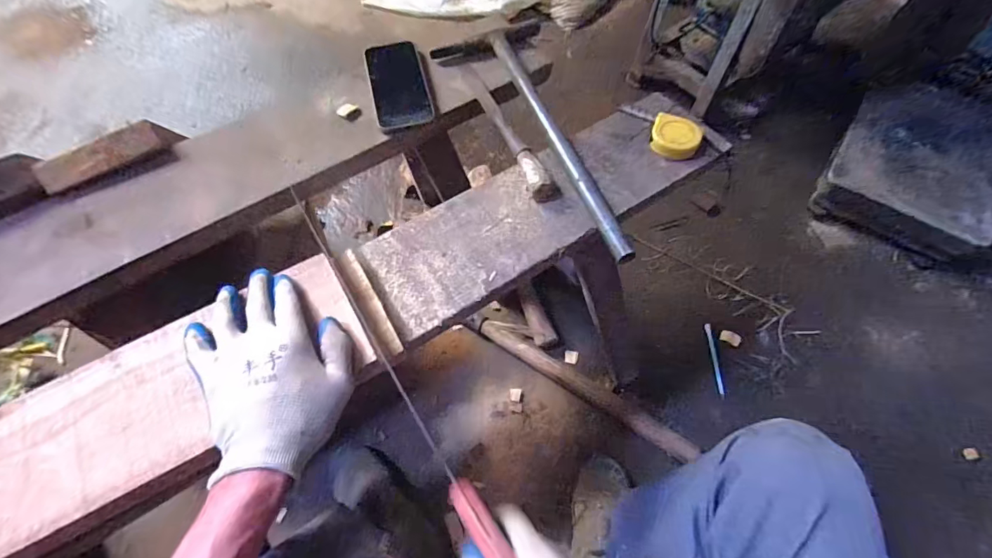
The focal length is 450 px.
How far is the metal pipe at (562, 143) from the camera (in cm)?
55.5
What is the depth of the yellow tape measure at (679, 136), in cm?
53.9
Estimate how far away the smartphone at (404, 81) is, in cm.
61.8
